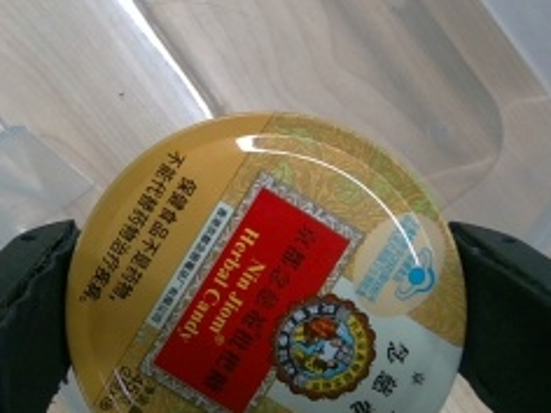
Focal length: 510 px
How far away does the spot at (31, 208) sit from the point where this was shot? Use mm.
Estimated at 195 millimetres.
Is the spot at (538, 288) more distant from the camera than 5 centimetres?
Yes
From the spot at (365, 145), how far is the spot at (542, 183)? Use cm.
About 17.8 centimetres, straight-line.
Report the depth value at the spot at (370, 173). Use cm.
Roughly 8.4 centimetres.
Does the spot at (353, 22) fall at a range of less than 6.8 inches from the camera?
No
